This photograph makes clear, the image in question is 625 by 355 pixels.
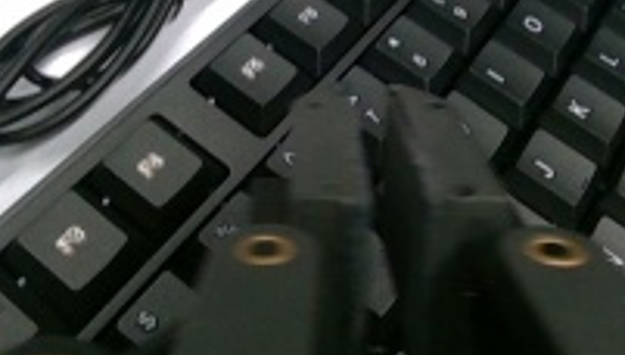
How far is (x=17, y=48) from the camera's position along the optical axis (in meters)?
0.153

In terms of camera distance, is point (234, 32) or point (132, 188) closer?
point (132, 188)

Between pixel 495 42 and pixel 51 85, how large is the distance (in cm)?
9.8

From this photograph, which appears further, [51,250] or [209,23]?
[209,23]

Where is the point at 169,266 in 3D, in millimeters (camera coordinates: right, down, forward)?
(-24, 15, 118)

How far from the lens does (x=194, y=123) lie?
0.132 metres

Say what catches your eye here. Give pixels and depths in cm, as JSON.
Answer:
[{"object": "letter keys", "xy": [583, 7], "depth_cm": 16.1}]

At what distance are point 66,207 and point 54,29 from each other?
53 millimetres

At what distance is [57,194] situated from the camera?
0.392 ft

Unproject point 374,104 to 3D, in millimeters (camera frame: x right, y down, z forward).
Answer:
(12, -15, 132)

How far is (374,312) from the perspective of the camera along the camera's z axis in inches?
3.93

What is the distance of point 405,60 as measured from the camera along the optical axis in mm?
144

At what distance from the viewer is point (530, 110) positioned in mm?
147

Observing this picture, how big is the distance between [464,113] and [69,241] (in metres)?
0.080

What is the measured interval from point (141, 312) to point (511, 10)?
0.107 metres

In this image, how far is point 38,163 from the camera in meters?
0.142

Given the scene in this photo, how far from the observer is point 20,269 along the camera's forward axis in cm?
11.3

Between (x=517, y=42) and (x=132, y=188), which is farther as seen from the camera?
(x=517, y=42)
